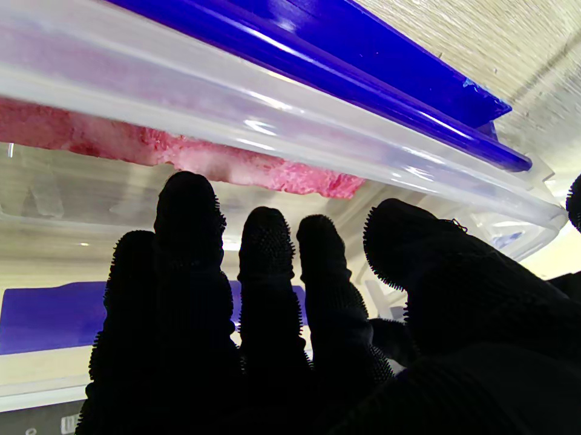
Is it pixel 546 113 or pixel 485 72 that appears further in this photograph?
pixel 546 113

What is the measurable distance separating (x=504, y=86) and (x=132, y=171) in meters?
0.168

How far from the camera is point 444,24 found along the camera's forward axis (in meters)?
0.118

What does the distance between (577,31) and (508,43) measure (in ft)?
0.114

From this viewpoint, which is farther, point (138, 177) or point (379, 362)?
point (138, 177)

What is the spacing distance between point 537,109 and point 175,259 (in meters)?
0.194

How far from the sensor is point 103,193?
0.448 ft

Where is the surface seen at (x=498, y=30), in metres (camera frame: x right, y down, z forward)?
(0.080, -0.072, 0.126)

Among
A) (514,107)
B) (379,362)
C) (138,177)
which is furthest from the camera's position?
(514,107)

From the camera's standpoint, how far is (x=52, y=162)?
0.119 m

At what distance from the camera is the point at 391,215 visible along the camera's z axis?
0.082 meters

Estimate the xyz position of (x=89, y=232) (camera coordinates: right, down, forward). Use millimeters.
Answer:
(-93, 7, 153)

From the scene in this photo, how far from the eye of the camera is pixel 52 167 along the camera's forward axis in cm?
12.0

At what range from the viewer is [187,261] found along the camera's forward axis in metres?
0.093

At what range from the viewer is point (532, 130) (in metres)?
0.188

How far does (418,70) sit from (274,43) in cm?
7.3

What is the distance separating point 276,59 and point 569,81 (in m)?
0.167

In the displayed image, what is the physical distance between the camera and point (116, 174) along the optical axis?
13.0 centimetres

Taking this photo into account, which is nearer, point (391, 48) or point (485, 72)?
point (391, 48)

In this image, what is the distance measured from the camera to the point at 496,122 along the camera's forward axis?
0.560 ft

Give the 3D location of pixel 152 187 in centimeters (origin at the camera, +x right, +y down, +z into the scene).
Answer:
(-5.9, -1.3, 14.2)

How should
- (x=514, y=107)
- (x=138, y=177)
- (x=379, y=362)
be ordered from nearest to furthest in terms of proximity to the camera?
(x=379, y=362) → (x=138, y=177) → (x=514, y=107)

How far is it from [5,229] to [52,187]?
34mm
